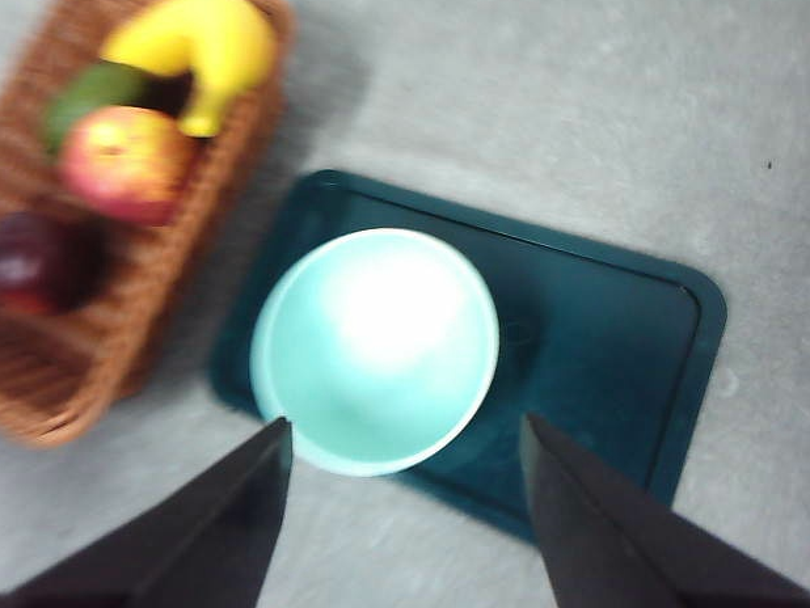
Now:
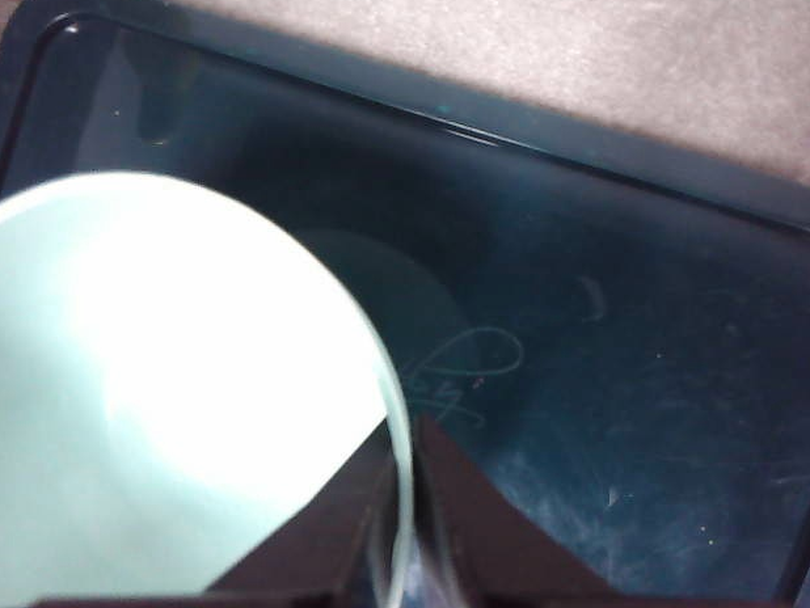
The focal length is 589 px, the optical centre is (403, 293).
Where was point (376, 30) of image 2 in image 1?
[466, 195]
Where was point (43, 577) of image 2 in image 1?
[316, 411]
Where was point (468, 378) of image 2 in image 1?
[509, 345]
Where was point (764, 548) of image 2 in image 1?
[648, 419]
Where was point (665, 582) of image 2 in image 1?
[602, 437]
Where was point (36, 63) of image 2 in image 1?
[304, 204]
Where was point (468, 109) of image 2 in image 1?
[508, 227]
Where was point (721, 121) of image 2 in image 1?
[619, 234]
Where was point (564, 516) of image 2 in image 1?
[553, 408]
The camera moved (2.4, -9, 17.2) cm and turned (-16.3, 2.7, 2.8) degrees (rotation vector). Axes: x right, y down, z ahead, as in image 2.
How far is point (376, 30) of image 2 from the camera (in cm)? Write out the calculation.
In image 1: (466, 195)
Lens distortion: small
With the camera's turn undone = (466, 195) rotated by (16.3, -2.7, -2.8) degrees = (433, 7)
Shift in x = 433 − 376 = 57 px
Pixels from centre = 433 − 403 = 30 px
Depth = (focal length × move right − pixels from centre × move ahead) / shift = (589 × 2.4 − 30 × 17.2) / 57 = (1413.6 − 516) / 57 = 897.6 / 57 = 15.7 cm
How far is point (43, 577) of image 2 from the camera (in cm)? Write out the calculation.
In image 1: (316, 411)
Lens distortion: small
With the camera's turn undone = (316, 411) rotated by (16.3, -2.7, -2.8) degrees = (291, 247)
Shift in y = 247 − 577 = -330 px
Pixels from centre = 247 − 293 = -46 px
Depth = (focal length × move down − pixels from centre × move ahead) / shift = (589 × (-9) − (-46) × 17.2) / (-330) = (-5301 − (-791.2)) / (-330) = -4509.8 / (-330) = 13.7 cm
